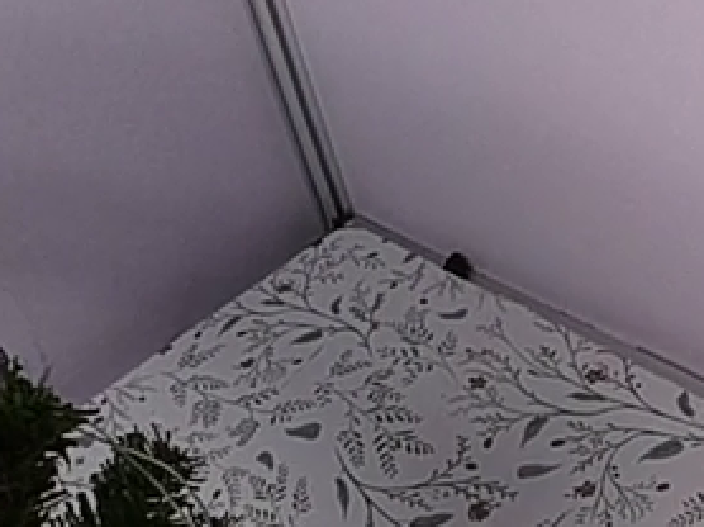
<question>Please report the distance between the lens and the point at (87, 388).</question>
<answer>About 0.876 meters.</answer>
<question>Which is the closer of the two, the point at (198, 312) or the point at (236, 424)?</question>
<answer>The point at (236, 424).</answer>
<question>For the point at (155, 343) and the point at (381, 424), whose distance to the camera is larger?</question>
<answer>The point at (155, 343).</answer>
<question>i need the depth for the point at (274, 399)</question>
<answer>About 0.728 meters.</answer>
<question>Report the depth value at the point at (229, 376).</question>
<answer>About 0.773 meters.</answer>
